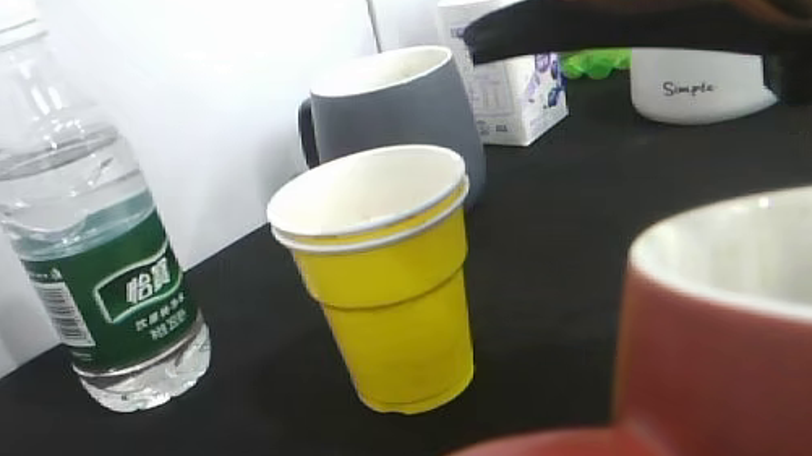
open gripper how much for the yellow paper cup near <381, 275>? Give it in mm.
58 millimetres, roughly.

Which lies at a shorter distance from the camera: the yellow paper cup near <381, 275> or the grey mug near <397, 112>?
That would be the yellow paper cup.

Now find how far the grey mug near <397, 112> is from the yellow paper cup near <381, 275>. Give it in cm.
Around 16.9 centimetres, point to point.

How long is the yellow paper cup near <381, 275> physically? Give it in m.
Around 0.100 metres long.

